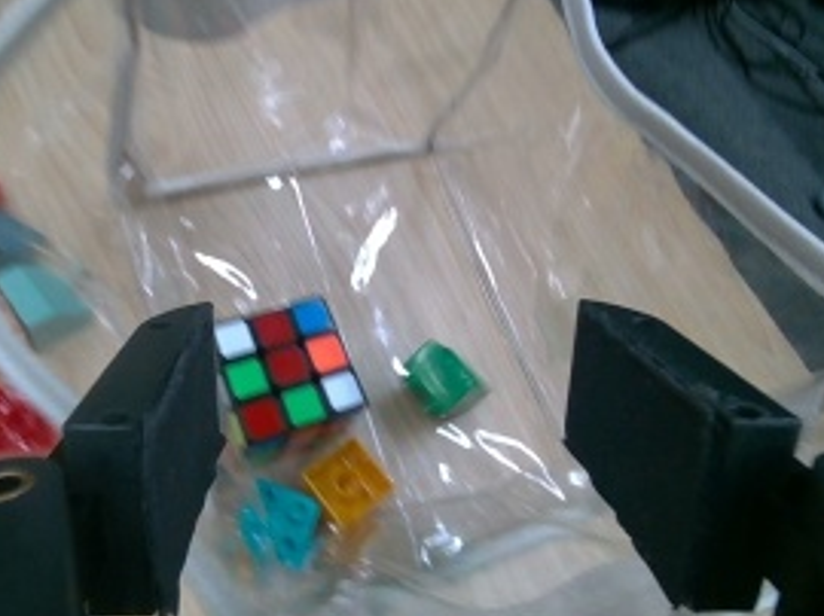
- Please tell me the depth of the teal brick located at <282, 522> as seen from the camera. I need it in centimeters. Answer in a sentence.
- The z-distance from the camera to the teal brick located at <282, 522> is 29.3 centimeters.
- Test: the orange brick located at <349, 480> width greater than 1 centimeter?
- yes
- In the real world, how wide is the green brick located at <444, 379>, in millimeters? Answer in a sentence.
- The estimated width of the green brick located at <444, 379> is 39 millimeters.
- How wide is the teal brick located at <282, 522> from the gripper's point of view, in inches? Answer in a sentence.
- A grasp on the teal brick located at <282, 522> requires a jaw opening of about 1.4 inches.
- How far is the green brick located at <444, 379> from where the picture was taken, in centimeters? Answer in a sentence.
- From the viewpoint of this photo, the green brick located at <444, 379> is 32.6 centimeters away.
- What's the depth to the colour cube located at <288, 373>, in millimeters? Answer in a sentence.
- The camera is separated from the colour cube located at <288, 373> by 285 millimeters.
